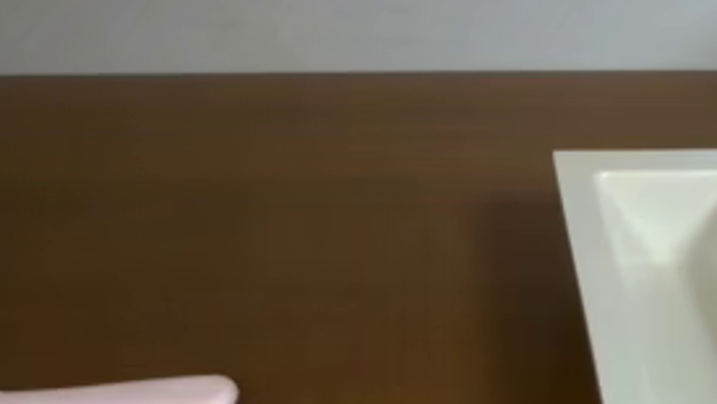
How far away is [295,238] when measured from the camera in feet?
1.467

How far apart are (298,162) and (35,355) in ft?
0.601

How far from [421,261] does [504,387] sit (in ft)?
0.311

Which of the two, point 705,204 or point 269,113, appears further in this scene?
point 269,113

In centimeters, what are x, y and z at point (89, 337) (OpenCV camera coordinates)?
(-11.3, 5.9, 39.4)

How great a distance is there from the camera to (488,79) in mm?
594

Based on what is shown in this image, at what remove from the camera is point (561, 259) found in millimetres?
411

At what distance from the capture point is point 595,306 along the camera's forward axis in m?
0.302

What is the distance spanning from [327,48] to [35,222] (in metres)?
0.229

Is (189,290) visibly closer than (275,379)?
No

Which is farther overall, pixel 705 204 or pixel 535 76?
pixel 535 76

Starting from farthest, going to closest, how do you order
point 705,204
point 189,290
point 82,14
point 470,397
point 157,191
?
point 82,14 → point 157,191 → point 189,290 → point 705,204 → point 470,397

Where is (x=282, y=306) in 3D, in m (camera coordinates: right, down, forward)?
(-0.032, 0.048, 0.401)

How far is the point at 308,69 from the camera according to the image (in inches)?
24.40

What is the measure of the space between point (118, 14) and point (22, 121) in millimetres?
96

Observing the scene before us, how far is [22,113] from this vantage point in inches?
23.40

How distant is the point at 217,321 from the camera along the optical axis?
1.300ft

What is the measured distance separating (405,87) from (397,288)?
0.222m

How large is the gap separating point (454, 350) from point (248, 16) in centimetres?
32.8

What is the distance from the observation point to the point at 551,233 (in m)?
0.429

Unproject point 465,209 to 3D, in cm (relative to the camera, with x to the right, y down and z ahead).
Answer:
(5.9, 0.4, 45.5)

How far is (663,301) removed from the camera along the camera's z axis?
0.379 meters

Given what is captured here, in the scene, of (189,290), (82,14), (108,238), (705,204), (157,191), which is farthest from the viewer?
(82,14)
